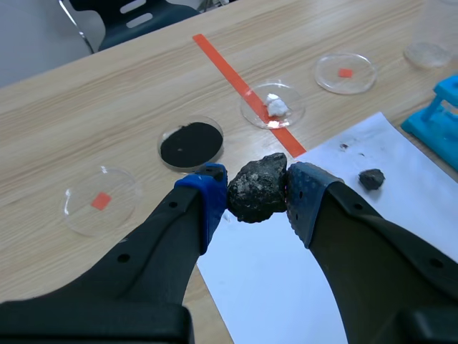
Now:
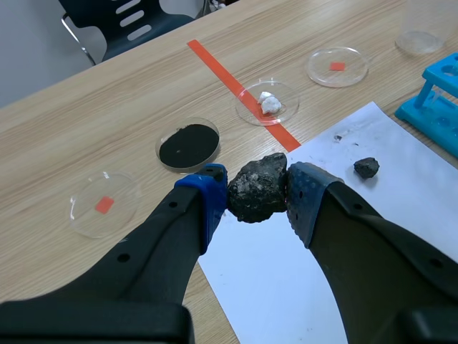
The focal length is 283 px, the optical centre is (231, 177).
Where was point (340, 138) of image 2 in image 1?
[346, 147]
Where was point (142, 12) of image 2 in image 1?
[144, 0]
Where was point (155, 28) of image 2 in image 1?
[157, 17]
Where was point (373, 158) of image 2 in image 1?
[378, 170]
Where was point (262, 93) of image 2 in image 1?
[269, 95]
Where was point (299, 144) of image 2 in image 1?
[304, 150]
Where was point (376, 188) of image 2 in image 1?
[381, 200]
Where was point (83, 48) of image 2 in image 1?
[81, 32]
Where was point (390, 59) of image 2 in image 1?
[398, 69]
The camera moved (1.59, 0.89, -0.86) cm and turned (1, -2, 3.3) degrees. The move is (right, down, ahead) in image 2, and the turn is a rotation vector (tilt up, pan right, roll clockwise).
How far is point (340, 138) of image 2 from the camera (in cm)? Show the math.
Match in image 1: (346, 147)
Lens distortion: small
Corrected for the turn = (346, 147) rotated by (-1, 2, -3.3) degrees = (356, 145)
Disparity in x = 356 - 340 = 16 px
Pixels from centre = 356 - 231 = 125 px
Depth = (focal length · move right - pixels from centre · move ahead) / disparity = (283 · 1.59 - 125 · (-0.86)) / 16 = (449.97 - (-107.5)) / 16 = 557.47 / 16 = 34.8 cm
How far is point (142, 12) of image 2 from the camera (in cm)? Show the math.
Match in image 1: (144, 0)
Lens distortion: small
Corrected for the turn = (144, 0) rotated by (-1, 2, -3.3) degrees = (146, 13)
Disparity in x = 146 - 142 = 4 px, too small to triangulate
Depth by eye ≈ 111.6 cm
